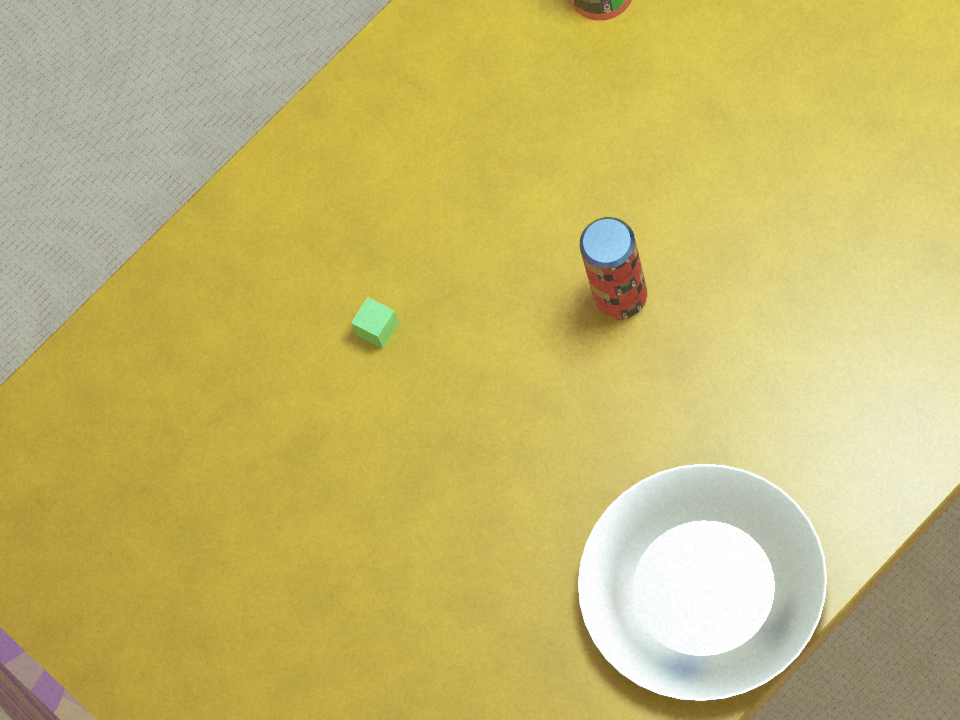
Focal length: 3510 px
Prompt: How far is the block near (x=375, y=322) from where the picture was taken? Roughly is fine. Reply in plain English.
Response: The range from the camera to the block near (x=375, y=322) is 11 ft.

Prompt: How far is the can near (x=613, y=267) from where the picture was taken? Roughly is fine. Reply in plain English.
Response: The range from the camera to the can near (x=613, y=267) is 11 ft.

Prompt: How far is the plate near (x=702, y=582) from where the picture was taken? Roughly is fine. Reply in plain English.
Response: The range from the camera to the plate near (x=702, y=582) is 11 ft.

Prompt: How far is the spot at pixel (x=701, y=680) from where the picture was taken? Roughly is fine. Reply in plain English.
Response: The range from the camera to the spot at pixel (x=701, y=680) is 11 ft.

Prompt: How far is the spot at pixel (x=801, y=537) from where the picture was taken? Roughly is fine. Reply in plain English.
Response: The range from the camera to the spot at pixel (x=801, y=537) is 11 ft.

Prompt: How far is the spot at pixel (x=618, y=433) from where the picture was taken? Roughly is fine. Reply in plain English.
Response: The range from the camera to the spot at pixel (x=618, y=433) is 11 ft.

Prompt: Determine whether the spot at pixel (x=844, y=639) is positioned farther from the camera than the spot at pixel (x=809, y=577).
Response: Yes

